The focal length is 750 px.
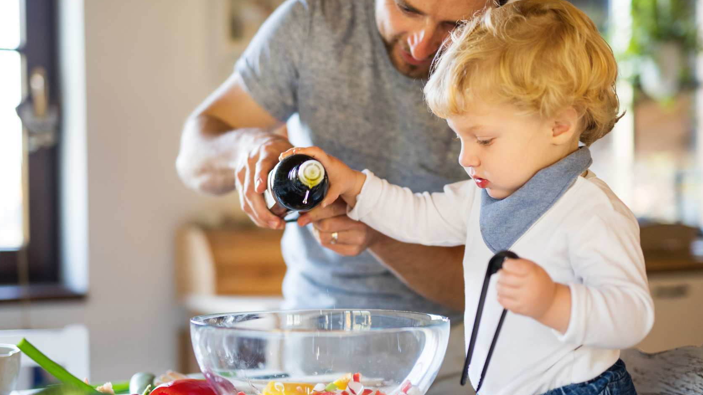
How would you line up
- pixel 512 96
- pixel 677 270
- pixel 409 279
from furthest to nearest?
1. pixel 677 270
2. pixel 409 279
3. pixel 512 96

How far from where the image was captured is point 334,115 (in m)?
1.36

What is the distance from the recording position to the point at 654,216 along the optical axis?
370 cm

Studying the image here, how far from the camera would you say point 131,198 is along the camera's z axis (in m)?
2.62

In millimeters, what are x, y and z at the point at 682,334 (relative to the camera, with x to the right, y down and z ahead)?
(465, 192, 1061)

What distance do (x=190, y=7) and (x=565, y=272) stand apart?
2199 millimetres

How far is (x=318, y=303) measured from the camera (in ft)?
4.55

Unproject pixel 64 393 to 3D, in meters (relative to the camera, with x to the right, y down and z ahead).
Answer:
(-0.23, 0.16, 0.60)

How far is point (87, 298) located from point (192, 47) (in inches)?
37.6

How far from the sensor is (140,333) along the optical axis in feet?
8.64

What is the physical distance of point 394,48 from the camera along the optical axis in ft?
4.30

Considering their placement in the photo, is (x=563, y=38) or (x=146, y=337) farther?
(x=146, y=337)

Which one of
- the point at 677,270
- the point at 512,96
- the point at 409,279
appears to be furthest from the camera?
the point at 677,270

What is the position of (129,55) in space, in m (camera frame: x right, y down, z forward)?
(-0.77, -0.49, 2.59)

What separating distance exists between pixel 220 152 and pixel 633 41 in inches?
111

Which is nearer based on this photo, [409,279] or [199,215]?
[409,279]

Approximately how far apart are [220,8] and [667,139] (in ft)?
7.99

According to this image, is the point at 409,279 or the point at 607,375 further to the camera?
the point at 409,279

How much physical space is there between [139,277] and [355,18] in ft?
5.19

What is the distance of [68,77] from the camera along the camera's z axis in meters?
2.64

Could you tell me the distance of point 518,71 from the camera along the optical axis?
31.1 inches

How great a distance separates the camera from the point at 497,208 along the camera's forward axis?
0.85 meters

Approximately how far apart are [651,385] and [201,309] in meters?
1.83
